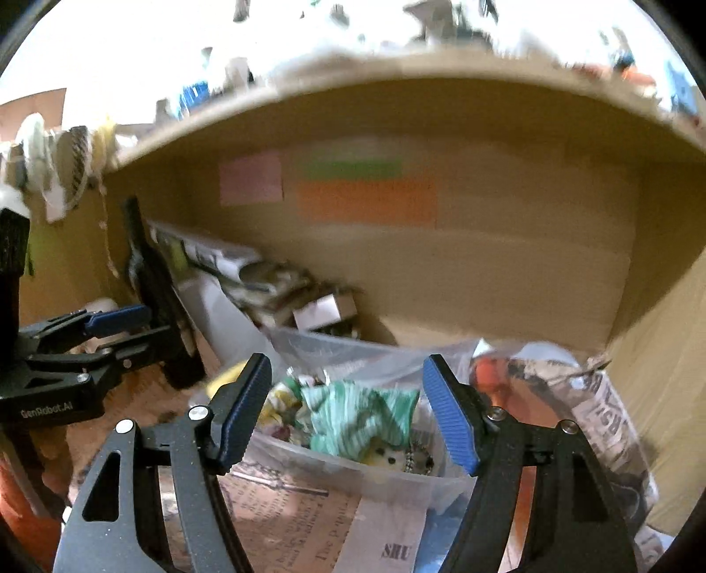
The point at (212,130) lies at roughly 0.20 m from the camera.
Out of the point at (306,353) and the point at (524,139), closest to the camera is the point at (524,139).
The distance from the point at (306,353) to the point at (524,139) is 0.41 m.
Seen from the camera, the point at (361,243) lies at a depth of 0.39 m.
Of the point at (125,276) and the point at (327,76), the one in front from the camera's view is the point at (327,76).
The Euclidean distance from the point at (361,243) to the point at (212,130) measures 0.26 m.
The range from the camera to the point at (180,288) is 0.33 m.
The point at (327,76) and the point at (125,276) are 0.35 m apart.
